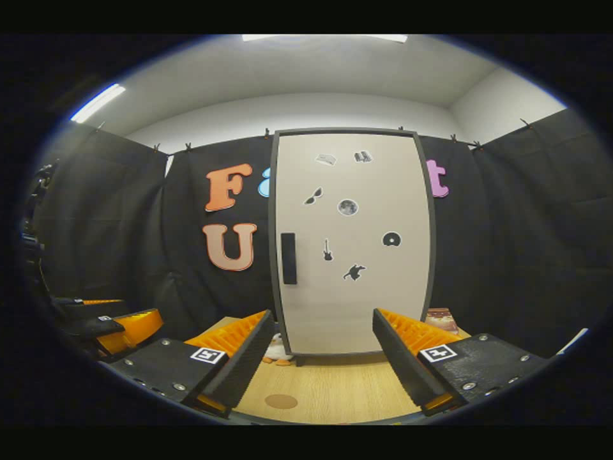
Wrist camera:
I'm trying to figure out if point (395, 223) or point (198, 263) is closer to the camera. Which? point (395, 223)
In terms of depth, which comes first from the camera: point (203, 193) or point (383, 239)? point (383, 239)
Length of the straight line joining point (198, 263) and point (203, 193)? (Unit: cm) 46.2
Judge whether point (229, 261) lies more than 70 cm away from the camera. yes
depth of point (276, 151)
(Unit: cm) 48.1
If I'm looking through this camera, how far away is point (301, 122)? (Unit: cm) 109.2
